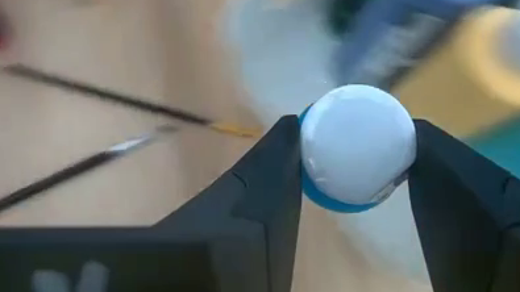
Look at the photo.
(1) If a grasp were aimed at the exact centre of this view, on which side of the yellow bottle at (491, 75) would the gripper close, left or right?
(1) right (2) left
Solution: (2)
(2) With two side-by-side cameras at this spot, which would have the bigger pixel offset between views: the white cap at (357, 129) or the yellow bottle at (491, 75)?
(1) the white cap (2) the yellow bottle
Solution: (1)
(3) In the horizontal range covered by the white cap at (357, 129) and the yellow bottle at (491, 75), is the white cap at (357, 129) at the right or left end?
(1) left (2) right
Solution: (1)
(4) If a printed copy of the photo were rotated by 180 degrees once, where would the white cap at (357, 129) be, right or left?
(1) right (2) left
Solution: (2)
(5) Which side of the photo, top or bottom, should a crop start from so that the white cap at (357, 129) disappears before the yellow bottle at (491, 75)?
(1) bottom (2) top
Solution: (1)
